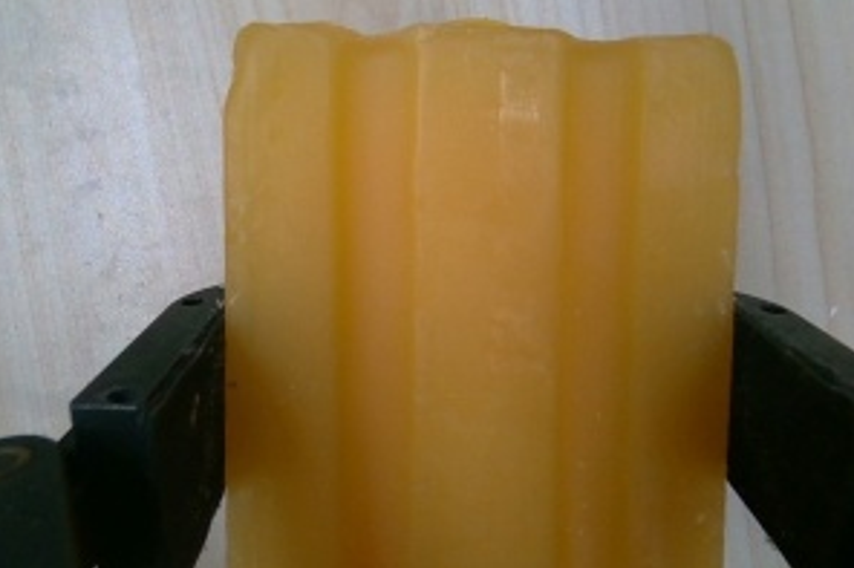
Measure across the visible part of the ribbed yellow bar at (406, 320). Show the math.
Real size ≈ 6.4 cm
Opposite edges: (229, 320), (731, 320)
Size in pixels = 731 - 229 = 502 px
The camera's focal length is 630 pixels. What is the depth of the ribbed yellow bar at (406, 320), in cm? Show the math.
Depth = focal length * real size / size in pixels = 630 * 6.4 / 502 = 8.0 cm
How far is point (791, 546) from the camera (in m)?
0.074
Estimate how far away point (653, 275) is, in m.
0.079
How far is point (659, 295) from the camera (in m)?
0.079
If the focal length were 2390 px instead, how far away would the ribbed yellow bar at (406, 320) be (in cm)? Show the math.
Depth = focal length * real size / size in pixels = 2390 * 6.4 / 502 = 30.5 cm
